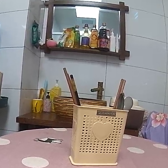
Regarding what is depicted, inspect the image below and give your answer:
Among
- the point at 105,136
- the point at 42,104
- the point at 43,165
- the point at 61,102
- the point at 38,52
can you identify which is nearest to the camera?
the point at 43,165

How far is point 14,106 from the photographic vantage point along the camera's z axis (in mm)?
1106

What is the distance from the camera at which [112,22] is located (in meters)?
1.563

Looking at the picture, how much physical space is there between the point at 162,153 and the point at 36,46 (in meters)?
1.131

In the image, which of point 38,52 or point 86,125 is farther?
point 38,52

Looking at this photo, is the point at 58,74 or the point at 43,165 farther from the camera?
the point at 58,74

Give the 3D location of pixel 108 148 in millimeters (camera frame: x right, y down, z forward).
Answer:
(70, 168, 433)

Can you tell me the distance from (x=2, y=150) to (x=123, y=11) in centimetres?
155.0

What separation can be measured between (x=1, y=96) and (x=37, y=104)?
345 mm

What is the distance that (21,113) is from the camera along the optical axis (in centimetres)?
114.2

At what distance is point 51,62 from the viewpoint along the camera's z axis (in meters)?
1.535

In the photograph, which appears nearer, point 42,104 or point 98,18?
point 42,104

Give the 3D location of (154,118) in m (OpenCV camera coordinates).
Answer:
(0.479, 0.201, 1.062)

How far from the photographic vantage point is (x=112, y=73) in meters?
1.526

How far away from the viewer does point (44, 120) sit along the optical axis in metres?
1.038

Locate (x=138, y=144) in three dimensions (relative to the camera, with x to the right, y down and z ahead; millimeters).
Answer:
(244, 246, 679)

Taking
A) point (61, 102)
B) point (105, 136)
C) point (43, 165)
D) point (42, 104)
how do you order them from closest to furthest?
point (43, 165) < point (105, 136) < point (61, 102) < point (42, 104)

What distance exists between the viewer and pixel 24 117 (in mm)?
1037

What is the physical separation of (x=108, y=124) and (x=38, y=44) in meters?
1.031

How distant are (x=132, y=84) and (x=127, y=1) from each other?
2.754ft

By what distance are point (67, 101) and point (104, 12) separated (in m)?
1.005

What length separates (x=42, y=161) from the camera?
403mm

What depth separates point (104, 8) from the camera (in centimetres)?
155.5
